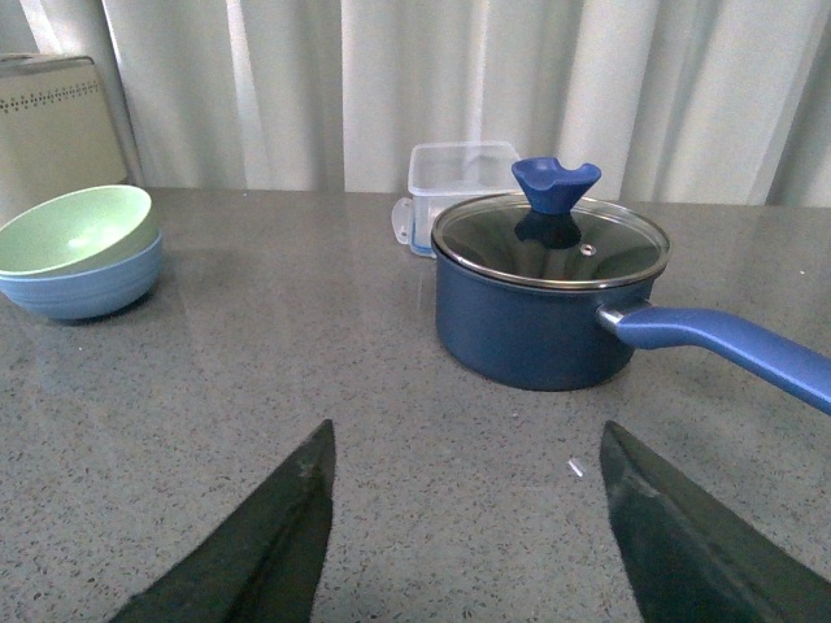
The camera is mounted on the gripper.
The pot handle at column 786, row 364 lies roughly 21.2 centimetres from the fingertips.
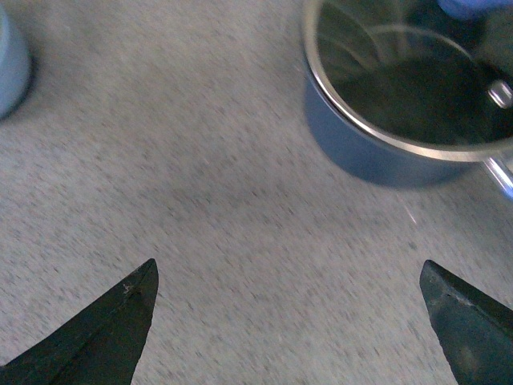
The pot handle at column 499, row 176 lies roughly 16.3 centimetres from the fingertips.
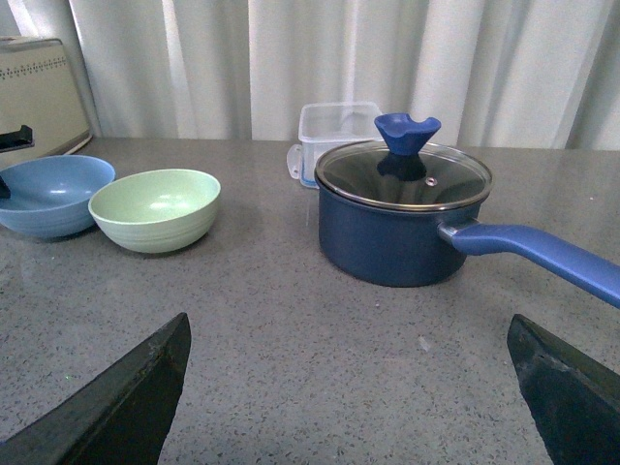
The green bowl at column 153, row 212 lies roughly 42.5 centimetres from the fingertips.
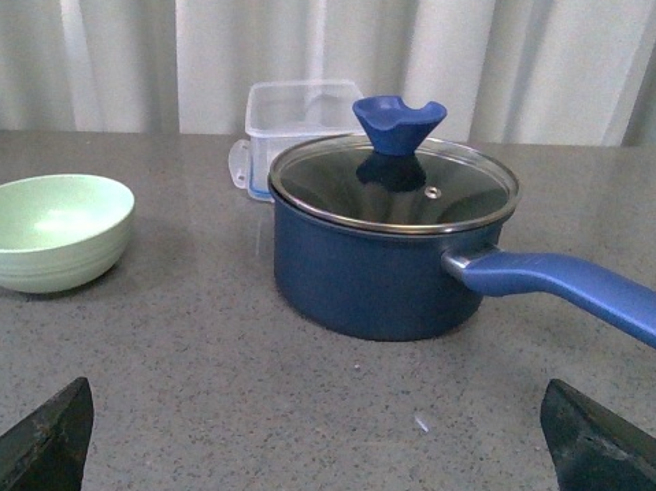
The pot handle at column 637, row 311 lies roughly 20.9 centimetres from the fingertips.
